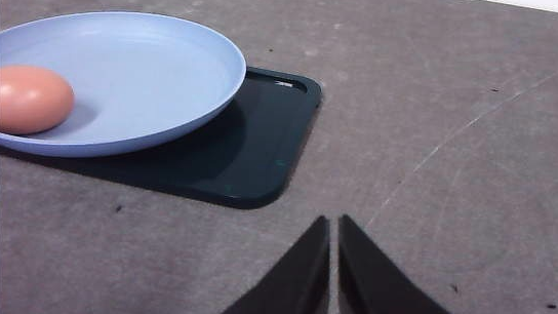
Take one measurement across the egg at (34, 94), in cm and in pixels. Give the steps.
Actual size ≈ 4.2 cm
Edge pixels: (34, 66), (34, 131)
Size in pixels = 131 - 66 = 65 px
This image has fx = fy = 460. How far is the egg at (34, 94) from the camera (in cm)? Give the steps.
Depth = focal length × actual size / size in pixels = 460 × 4.2 / 65 = 29.7 cm
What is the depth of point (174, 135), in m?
0.299
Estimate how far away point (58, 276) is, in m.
0.232
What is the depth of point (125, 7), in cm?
51.4
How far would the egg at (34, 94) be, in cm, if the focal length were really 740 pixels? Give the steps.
Depth = focal length × actual size / size in pixels = 740 × 4.2 / 65 = 47.8 cm
